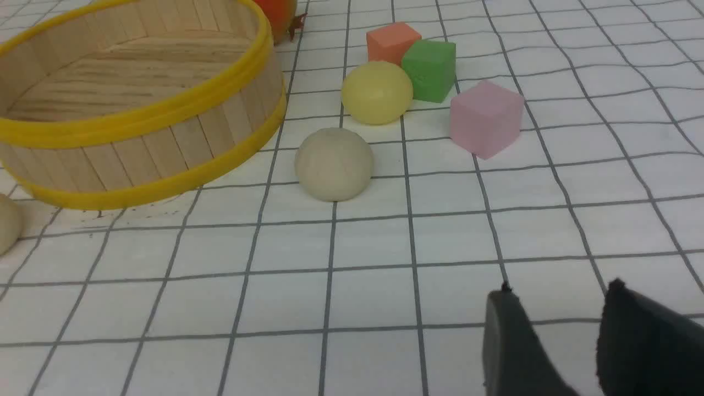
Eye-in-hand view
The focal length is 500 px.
Tell me if the spot at (675, 355) is farther away than the spot at (224, 269). Reply YES or NO. -> NO
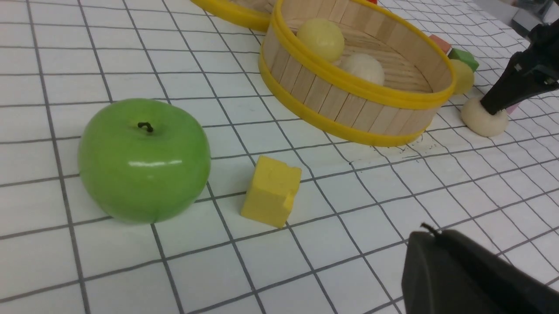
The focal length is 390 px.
Tell me if the spot at (248, 258) is farther away than the spot at (497, 287). Reply YES or NO. -> YES
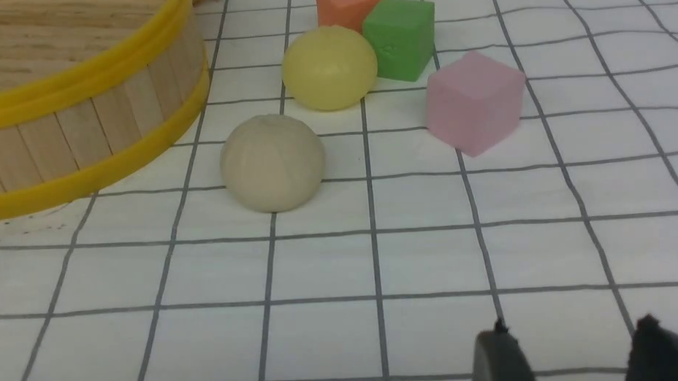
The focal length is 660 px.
Tell me if the spot at (237, 29) is farther away than the spot at (288, 318). Reply YES or NO. -> YES
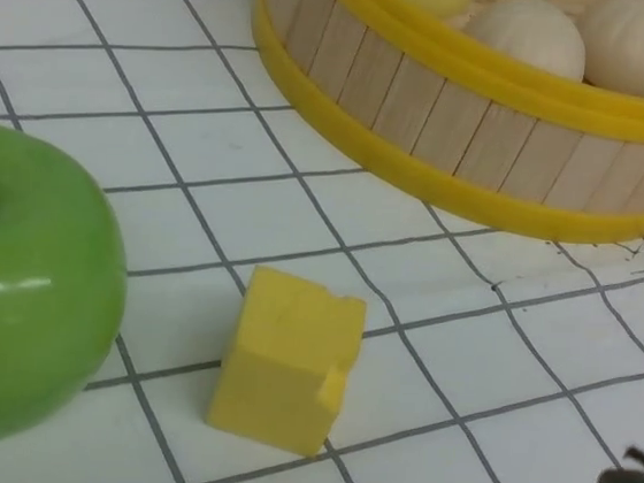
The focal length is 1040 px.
Tell me if the spot at (84, 461) is farther away than the spot at (619, 429). Reply YES or NO. -> NO
